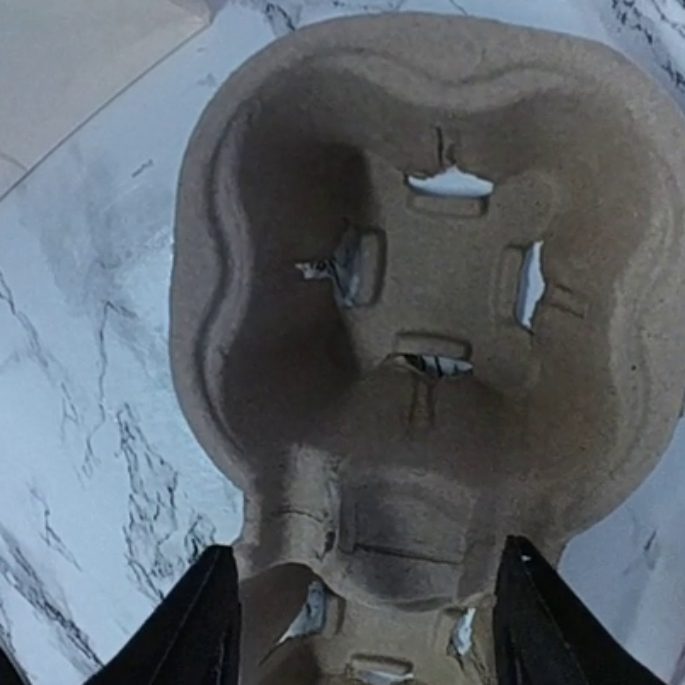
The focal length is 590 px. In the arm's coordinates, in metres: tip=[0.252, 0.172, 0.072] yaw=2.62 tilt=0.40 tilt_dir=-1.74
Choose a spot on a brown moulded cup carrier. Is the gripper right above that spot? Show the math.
Brown moulded cup carrier: at (387, 472)
Going straight down, the gripper lands at: (380, 524)
Gap right in the image ≈ 0.001 m
Gap up in the image ≈ 0.011 m
Image right, in the arm's axes = (cos(yaw), sin(yaw)) = (cos(2.62), sin(2.62)) = (-0.867, 0.498)
Image up, in the arm's axes = (-sin(yaw), cos(yaw)) = (-0.498, -0.867)
Move = gap right * image right + gap up * image up = 0.001 * (-0.867, 0.498) + 0.011 * (-0.498, -0.867) = (-0.006, -0.009) m
Goal = tip + move = (0.252, 0.172) + (-0.006, -0.009) = (0.246, 0.163) m
Length of the move = sqrt((-0.006)^2 + (-0.009)^2) = 0.011 m
Lined up (within 0.02 m)? 0.011 < 0.02, so yes
